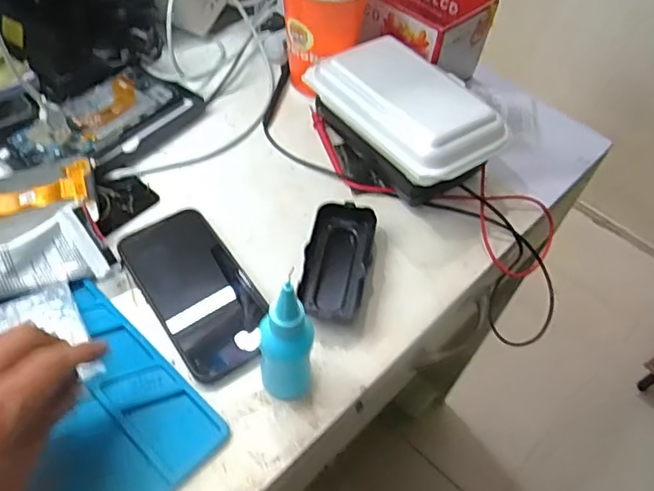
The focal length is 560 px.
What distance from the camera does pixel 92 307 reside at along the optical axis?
0.42 metres

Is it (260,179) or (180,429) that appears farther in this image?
(260,179)

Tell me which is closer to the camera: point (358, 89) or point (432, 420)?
point (358, 89)

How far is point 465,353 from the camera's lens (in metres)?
1.06

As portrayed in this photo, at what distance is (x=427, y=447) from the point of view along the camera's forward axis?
1.10 metres

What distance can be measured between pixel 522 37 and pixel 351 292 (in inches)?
57.82

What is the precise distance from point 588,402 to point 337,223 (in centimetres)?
101.8

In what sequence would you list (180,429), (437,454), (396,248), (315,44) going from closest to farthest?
(180,429), (396,248), (315,44), (437,454)

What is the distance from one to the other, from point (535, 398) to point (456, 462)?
29.0cm

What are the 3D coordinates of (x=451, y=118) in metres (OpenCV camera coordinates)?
(0.110, -0.112, 0.492)

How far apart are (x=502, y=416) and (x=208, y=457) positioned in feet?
3.41

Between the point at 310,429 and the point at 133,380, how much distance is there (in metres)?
0.13

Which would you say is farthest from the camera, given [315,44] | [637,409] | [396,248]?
[637,409]

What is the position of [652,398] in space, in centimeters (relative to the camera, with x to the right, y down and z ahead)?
(70.6, 33.2, 120.7)

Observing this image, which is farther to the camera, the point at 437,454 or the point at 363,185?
the point at 437,454

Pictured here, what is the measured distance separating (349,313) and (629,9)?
54.19 inches

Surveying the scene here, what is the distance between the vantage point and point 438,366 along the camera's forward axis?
1086mm

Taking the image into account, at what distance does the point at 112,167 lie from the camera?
51.1 centimetres

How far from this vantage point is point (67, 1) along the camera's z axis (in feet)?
1.92

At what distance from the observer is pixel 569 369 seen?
126.7cm

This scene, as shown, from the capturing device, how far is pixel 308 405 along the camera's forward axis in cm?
39.8

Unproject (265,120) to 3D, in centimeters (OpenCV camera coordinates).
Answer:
(-6.3, -12.7, 56.9)

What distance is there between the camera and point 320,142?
1.813 ft
